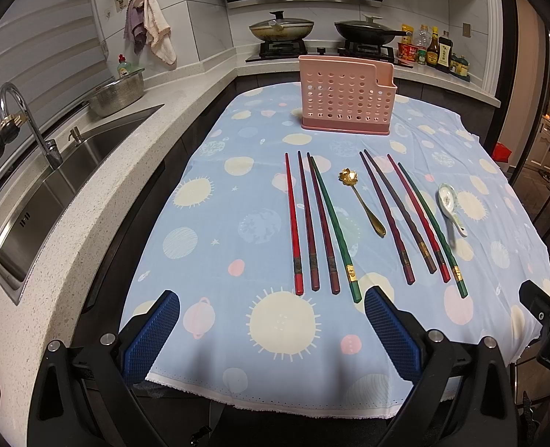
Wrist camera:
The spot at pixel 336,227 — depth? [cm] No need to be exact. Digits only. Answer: 26
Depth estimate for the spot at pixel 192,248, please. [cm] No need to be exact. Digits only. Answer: 26
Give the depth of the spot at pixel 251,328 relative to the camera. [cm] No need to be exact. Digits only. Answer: 19
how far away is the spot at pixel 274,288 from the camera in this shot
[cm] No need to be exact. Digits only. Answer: 22
